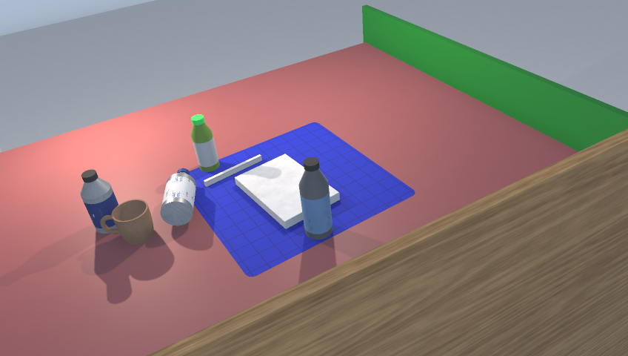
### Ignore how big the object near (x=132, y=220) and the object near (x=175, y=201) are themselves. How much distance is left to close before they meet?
approximately 0.019 m

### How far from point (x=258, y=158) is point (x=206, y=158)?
approximately 0.129 m

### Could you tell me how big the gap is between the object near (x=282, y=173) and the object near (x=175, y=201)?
approximately 0.091 m

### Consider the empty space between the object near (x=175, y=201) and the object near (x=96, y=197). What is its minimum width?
approximately 0.097 m

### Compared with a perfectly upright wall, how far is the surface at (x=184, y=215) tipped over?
approximately 0 degrees

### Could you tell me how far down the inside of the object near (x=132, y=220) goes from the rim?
approximately 0.067 m

